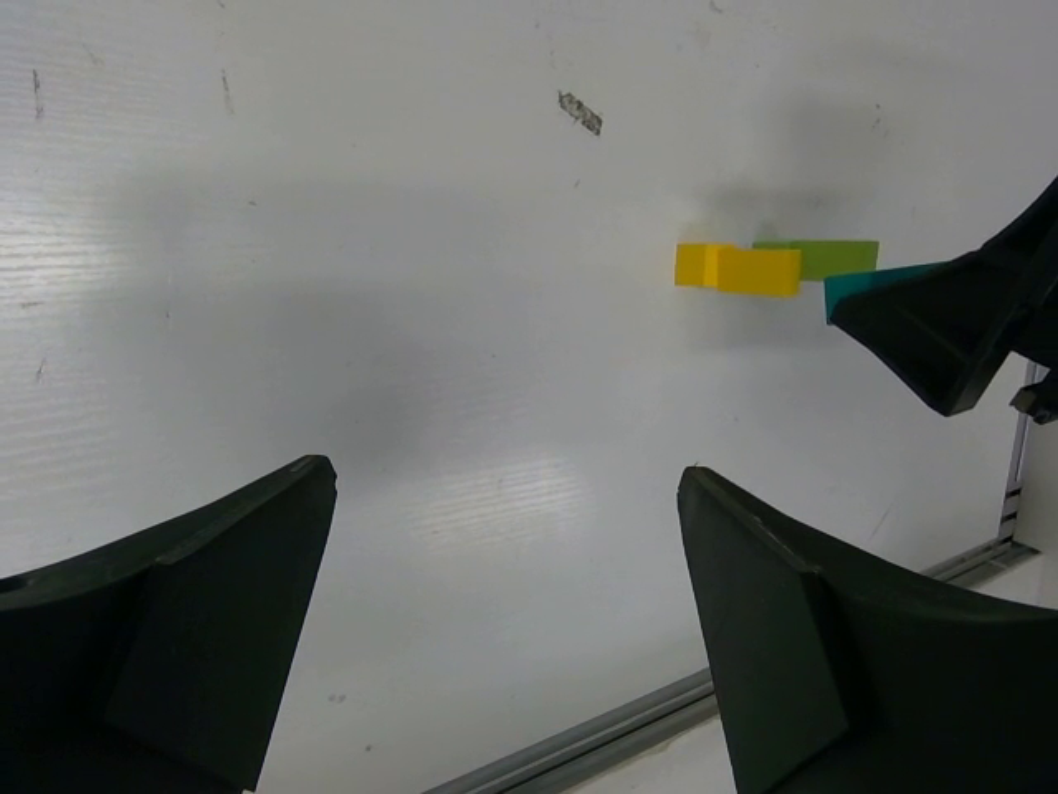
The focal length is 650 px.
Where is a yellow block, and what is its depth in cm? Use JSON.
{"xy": [744, 272], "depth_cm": 36.6}
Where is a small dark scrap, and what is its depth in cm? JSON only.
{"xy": [579, 111], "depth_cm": 34.5}
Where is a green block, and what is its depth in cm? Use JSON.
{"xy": [824, 257], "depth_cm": 39.5}
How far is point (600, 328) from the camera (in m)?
0.380
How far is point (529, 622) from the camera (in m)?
0.398
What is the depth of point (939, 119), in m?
0.504
